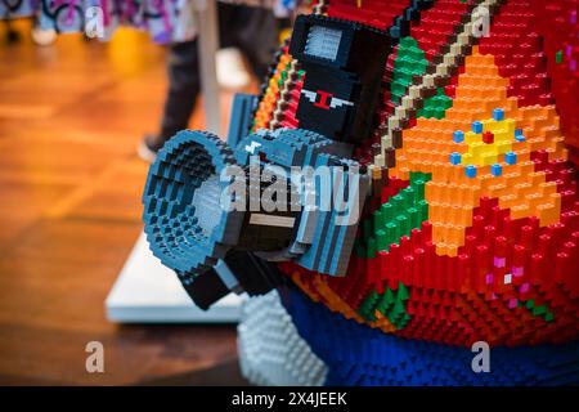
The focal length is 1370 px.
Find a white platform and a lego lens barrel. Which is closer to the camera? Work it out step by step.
White platform: at (160, 295), depth ≈ 274.5 cm
Lego lens barrel: at (189, 204), depth ≈ 186.7 cm
Depths: 186.7 < 274.5
Closer to the camera: lego lens barrel
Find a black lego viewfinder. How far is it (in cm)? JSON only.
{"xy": [339, 75], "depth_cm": 185.5}
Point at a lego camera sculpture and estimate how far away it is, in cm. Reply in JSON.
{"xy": [270, 160], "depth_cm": 185.1}
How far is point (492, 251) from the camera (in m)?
1.813
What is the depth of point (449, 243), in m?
1.812
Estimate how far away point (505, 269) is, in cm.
182.0
